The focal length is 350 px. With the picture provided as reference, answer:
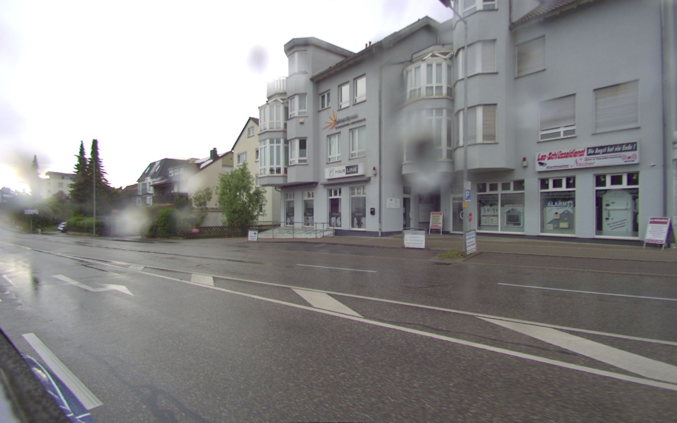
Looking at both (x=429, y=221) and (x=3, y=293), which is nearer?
(x=3, y=293)

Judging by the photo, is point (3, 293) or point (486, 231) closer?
point (3, 293)

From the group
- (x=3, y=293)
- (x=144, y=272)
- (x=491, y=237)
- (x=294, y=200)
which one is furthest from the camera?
(x=294, y=200)

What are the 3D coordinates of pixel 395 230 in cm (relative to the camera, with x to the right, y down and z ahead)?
(329, 101, 1865)

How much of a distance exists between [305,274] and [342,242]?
7.53 m

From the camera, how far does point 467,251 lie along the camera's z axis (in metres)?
12.3

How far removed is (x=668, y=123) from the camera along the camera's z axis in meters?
12.0

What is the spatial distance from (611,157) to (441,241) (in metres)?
6.99

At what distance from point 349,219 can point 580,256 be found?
11.6 metres

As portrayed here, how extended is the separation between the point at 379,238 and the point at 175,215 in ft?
62.5

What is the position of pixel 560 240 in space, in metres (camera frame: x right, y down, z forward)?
(9.47, 1.23, 14.65)

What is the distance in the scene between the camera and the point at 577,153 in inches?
551

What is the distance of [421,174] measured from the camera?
1803 cm

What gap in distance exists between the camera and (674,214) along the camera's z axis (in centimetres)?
1194

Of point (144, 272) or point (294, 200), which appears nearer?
point (144, 272)

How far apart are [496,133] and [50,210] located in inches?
3357

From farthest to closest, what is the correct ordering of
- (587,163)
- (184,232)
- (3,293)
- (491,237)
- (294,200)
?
(184,232) > (294,200) > (491,237) > (587,163) > (3,293)

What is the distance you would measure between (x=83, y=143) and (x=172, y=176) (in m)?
31.3

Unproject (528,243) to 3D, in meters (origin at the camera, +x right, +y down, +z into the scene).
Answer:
(8.05, 1.31, 14.48)

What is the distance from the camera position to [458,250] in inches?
512

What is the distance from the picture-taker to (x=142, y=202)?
6598cm

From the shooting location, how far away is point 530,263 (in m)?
10.1

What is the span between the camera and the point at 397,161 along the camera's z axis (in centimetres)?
1883
